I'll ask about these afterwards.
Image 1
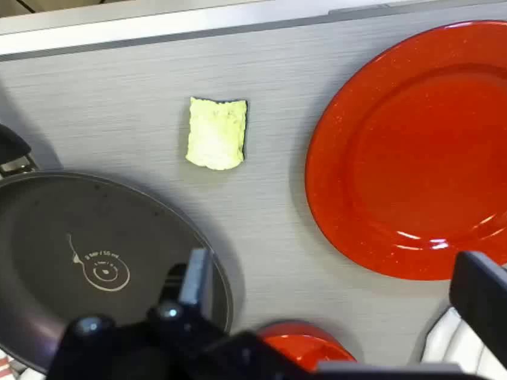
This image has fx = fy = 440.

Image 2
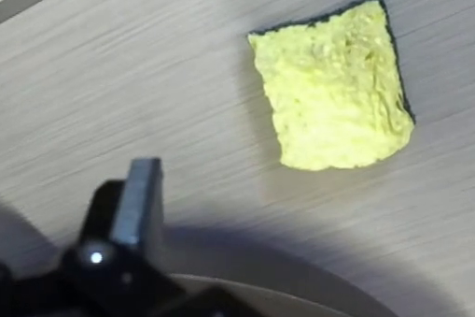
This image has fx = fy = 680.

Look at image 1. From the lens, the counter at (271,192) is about 46.0 cm away.
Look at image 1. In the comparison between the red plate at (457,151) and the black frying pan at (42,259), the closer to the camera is the red plate.
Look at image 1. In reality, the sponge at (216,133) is 5.4 cm wide.
